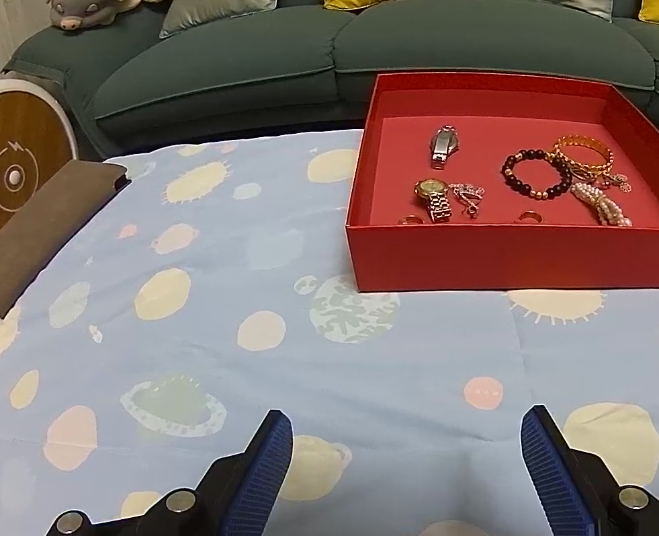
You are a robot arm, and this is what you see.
### Check if the point at (168,32) is closer to camera than the point at (459,55).
Nope

### If you measured from the camera, would the point at (168,219) or the point at (132,358) be closer? Use a full sentence.
Of the two, the point at (168,219) and the point at (132,358), the one nearest the camera is the point at (132,358).

### Which is farther from the spot the photo was taken from, the point at (198,419) or the point at (470,90)? Use a full sentence.
Checking the point at (198,419) against the point at (470,90), the farther from the camera turns out to be the point at (470,90).

### Distance between the point at (198,419) and the point at (132,358) please
Give it in metres. Use a full sentence.
The real-world distance between the point at (198,419) and the point at (132,358) is approximately 0.072 m.

### How much distance separates the camera from the point at (78,195)? Give it in metres. Use a full sentence.
The distance from the camera to the point at (78,195) is 0.394 m.

